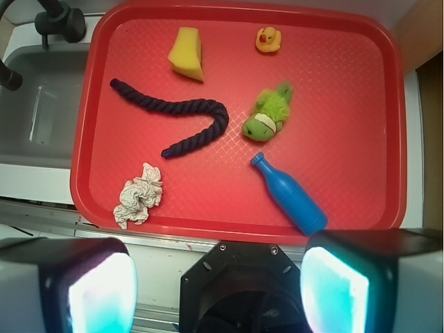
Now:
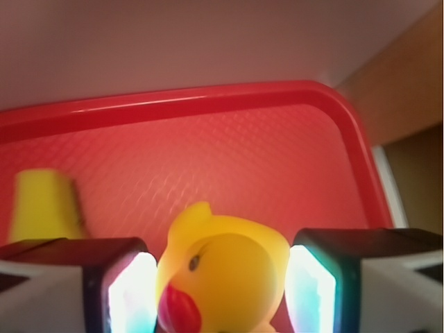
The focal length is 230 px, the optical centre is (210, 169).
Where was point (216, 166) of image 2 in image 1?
[281, 57]
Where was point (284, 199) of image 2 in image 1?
[323, 90]
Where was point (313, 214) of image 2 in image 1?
[342, 106]
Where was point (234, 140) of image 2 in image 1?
[298, 44]
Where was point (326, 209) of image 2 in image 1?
[353, 107]
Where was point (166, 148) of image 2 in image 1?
[251, 39]
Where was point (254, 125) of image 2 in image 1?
[316, 38]
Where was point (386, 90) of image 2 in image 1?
[418, 27]
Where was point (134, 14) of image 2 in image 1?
out of view
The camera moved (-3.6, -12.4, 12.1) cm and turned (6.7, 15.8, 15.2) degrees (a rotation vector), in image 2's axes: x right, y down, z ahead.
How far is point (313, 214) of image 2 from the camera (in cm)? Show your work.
Match in image 1: (342, 106)
Lens distortion: small
Corrected for the turn = (342, 106) rotated by (-6.7, -15.8, -15.2) degrees = (251, 118)
Parallax in y = 118 - 214 = -96 px
Pixels from centre = 118 - 169 = -51 px
Depth = (focal length * move down - pixels from centre * move ahead) / parallax = (230 * (-12.4) - (-51) * 12.1) / (-96) = (-2852 - (-617.1)) / (-96) = -2234.9 / (-96) = 23.3 cm
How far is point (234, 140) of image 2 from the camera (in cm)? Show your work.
Match in image 1: (298, 44)
Lens distortion: too large to triangulate
Depth: about 22.6 cm
